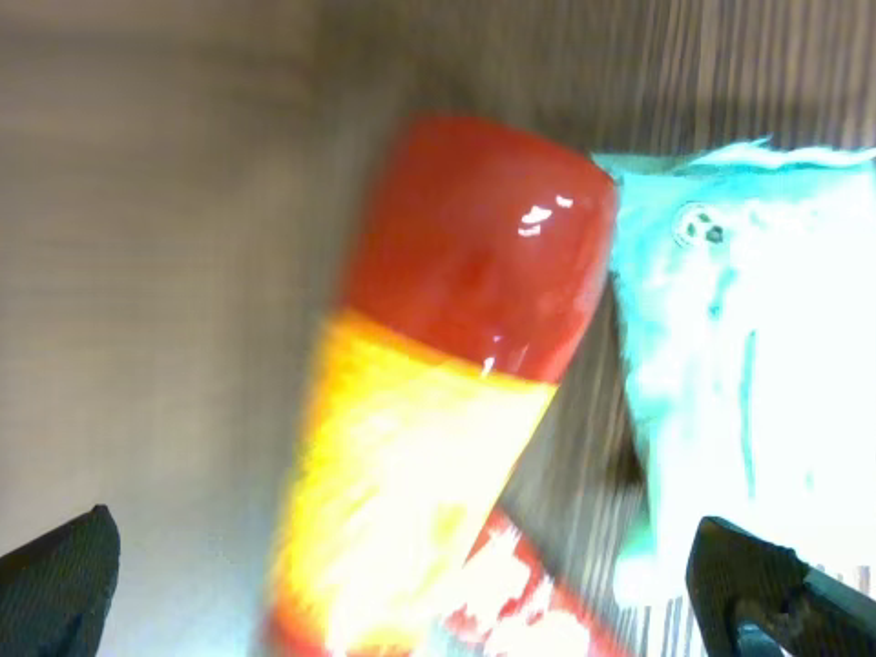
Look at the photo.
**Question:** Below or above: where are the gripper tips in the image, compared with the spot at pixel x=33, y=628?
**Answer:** above

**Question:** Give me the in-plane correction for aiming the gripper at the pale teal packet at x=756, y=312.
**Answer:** right 0.093 m and up 0.010 m

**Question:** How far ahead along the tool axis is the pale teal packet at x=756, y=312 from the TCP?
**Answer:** ~0.071 m

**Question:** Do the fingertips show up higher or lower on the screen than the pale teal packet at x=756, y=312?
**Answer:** lower

